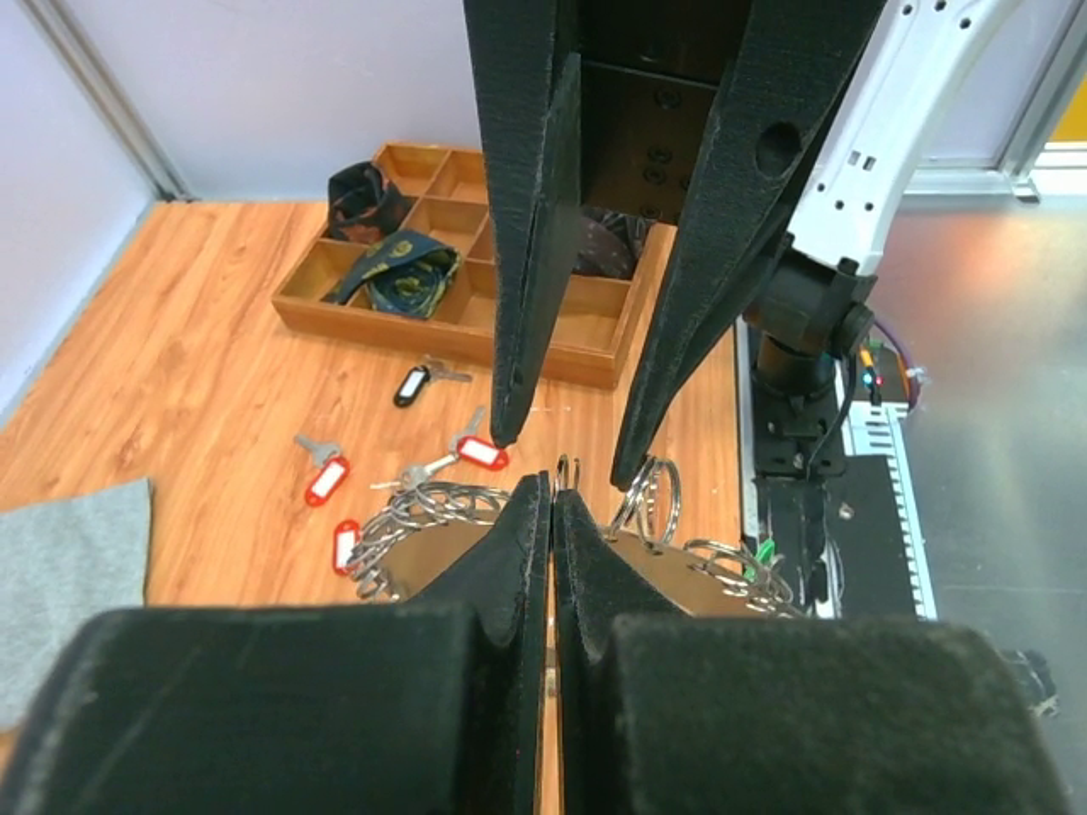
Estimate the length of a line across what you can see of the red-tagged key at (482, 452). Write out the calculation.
Physical size ≈ 4.7 cm
Opposite edges: (458, 442), (507, 463)
Apparent size = sqrt((507 - 458)^2 + (463 - 442)^2) = 53 px
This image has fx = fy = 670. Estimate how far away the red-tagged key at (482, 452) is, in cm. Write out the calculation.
Distance = focal length * physical size / apparent size = 670 * 4.7 / 53 = 59.4 cm
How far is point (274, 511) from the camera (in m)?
0.56
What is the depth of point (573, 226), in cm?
16.8
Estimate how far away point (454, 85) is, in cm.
72.3
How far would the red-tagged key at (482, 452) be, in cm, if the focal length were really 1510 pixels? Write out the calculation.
Distance = focal length * physical size / apparent size = 1510 * 4.7 / 53 = 133.9 cm
